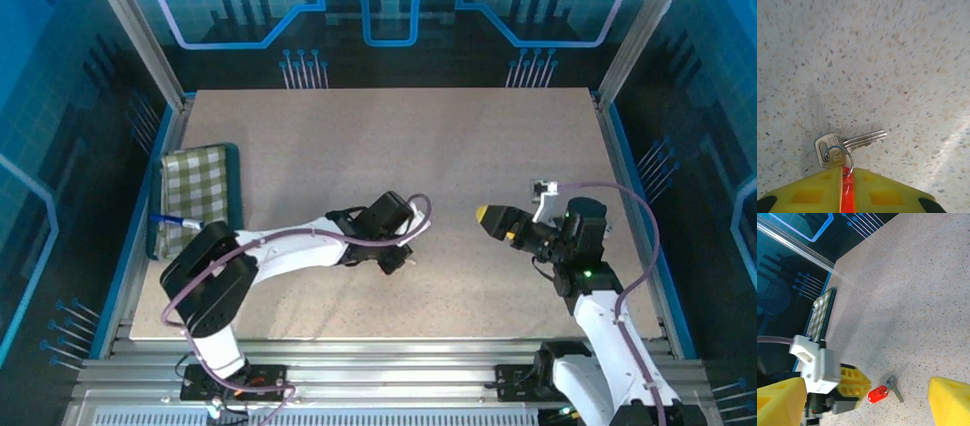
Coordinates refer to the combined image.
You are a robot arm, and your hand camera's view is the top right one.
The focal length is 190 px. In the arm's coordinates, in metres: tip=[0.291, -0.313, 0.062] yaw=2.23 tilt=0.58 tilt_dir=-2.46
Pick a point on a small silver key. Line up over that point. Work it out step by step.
Small silver key: at (849, 143)
Where the gripper would land: (848, 162)
Offset right in the image ~ 0.001 m
Offset up in the image ~ 0.013 m
Image right, in the arm's axes = (cos(yaw), sin(yaw)) = (cos(2.23), sin(2.23)) = (-0.612, 0.790)
Image up, in the arm's axes = (-sin(yaw), cos(yaw)) = (-0.790, -0.612)
Move = offset right * image right + offset up * image up = 0.001 * (-0.612, 0.790) + 0.013 * (-0.790, -0.612) = (-0.011, -0.007) m
New position = tip + move = (0.291, -0.313) + (-0.011, -0.007) = (0.280, -0.320) m
Length of the move = sqrt((-0.011)**2 + (-0.007)**2) = 0.013 m
Already lined up (within 0.02 m)? 0.013 < 0.02, so yes
